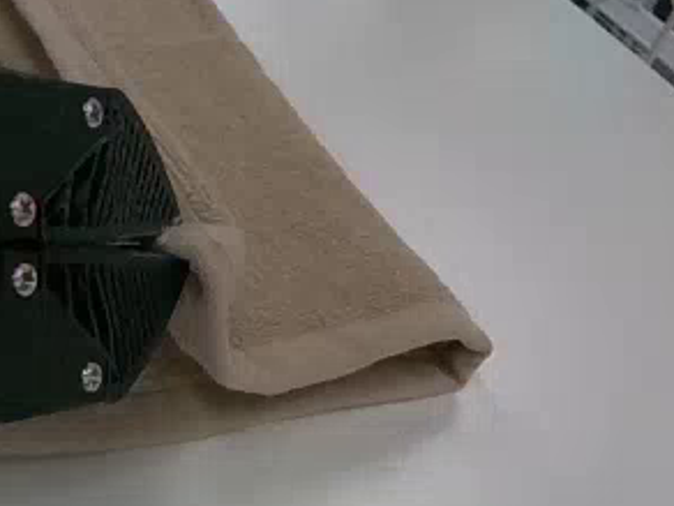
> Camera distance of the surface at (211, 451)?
24.8 centimetres.
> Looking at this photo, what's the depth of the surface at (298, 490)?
24.7 centimetres.
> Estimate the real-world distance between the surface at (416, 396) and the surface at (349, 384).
2.2 centimetres.
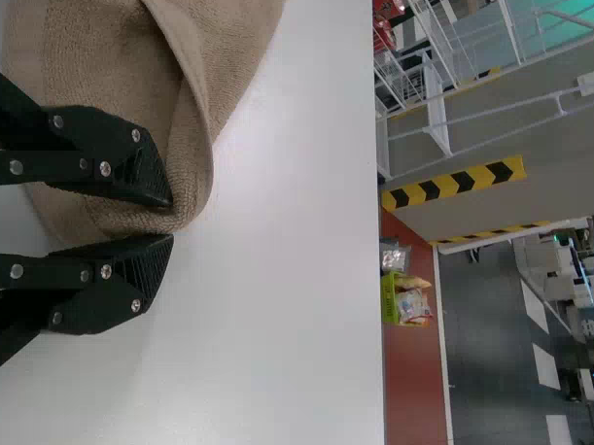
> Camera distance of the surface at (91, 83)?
20.1 centimetres.
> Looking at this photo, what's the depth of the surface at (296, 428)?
26.6 centimetres.
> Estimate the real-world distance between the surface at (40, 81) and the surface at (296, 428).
25.9 centimetres.
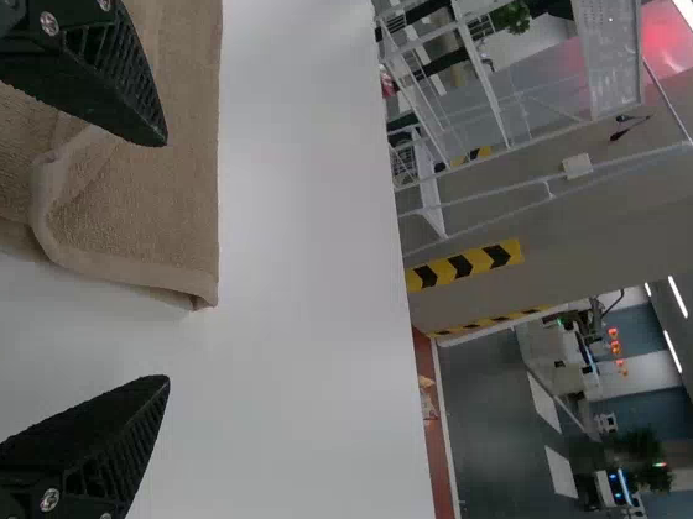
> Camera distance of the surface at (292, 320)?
42.2 centimetres.
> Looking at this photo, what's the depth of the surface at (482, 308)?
285.4 centimetres.
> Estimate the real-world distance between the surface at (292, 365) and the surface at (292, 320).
4.0 centimetres.
